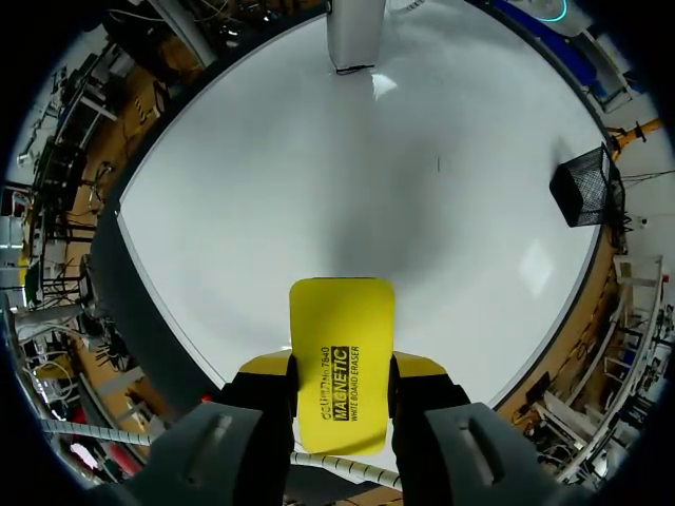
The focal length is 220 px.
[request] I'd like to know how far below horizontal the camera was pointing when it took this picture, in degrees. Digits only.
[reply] 86
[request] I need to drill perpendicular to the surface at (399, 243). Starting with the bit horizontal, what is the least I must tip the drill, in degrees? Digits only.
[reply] 90
